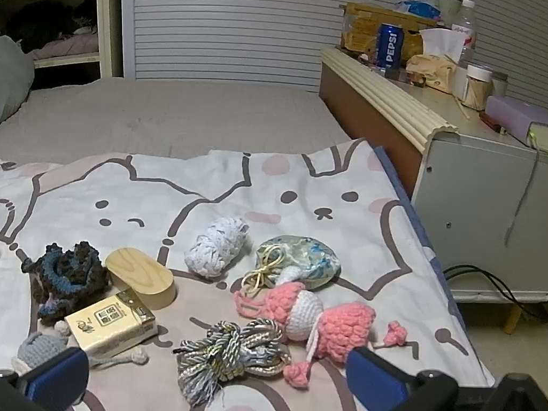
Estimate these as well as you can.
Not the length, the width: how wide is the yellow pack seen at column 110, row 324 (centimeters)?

7 centimeters.

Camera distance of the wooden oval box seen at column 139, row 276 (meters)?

0.39 meters.

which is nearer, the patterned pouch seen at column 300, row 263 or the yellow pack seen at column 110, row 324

The yellow pack.

